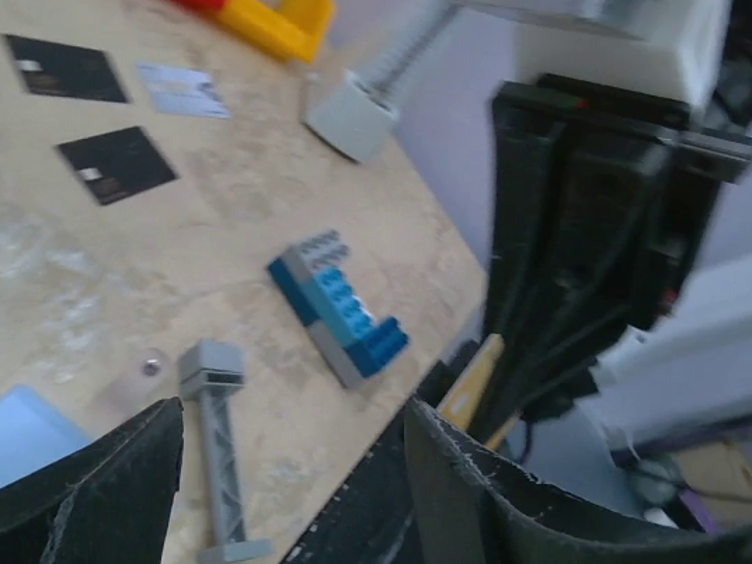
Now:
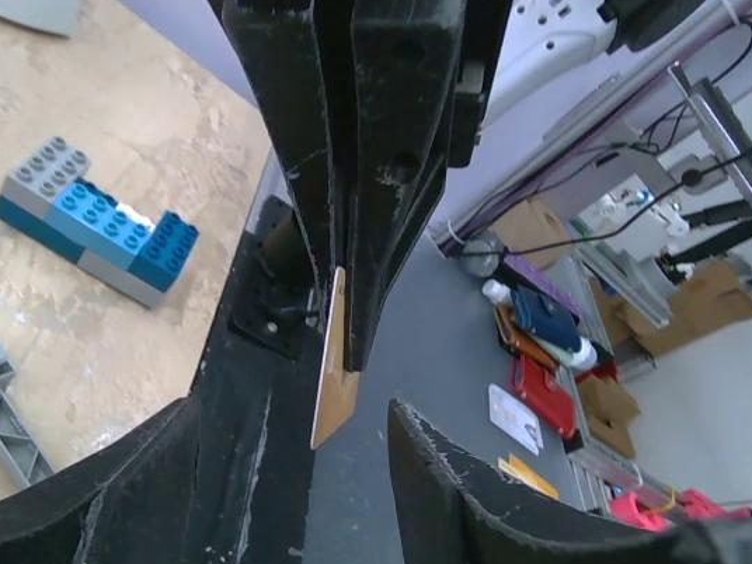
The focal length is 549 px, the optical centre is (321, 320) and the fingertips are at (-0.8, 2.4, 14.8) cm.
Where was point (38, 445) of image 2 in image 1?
[235, 452]
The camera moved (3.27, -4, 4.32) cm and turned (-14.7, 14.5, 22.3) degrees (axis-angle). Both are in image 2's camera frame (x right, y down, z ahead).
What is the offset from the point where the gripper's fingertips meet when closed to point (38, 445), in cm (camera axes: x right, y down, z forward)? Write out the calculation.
Match in image 1: (235, 452)
Lens distortion: small
Without the rotation = (235, 452) rotated by (14.7, -14.5, -22.3) degrees = (125, 366)
Disparity in x = 125 - 38 = 87 px
Pixels from centre = 125 - 321 = -196 px
Depth = (focal length * move right - pixels from centre * move ahead) / disparity = (549 * 3.27 - (-196) * 4.32) / 87 = (1795.23 - (-846.72)) / 87 = 2641.95 / 87 = 30.4 cm
Right of the camera ≈ -15.8 cm
Down from the camera ≈ 7.0 cm
From the fingertips = (right, down, depth) - fingertips = (-15.8, 7.0, 30.4) - (-0.8, 2.4, 14.8) = (-15.0, 4.6, 15.6) cm
Would the fingertips close on that exact spot? no
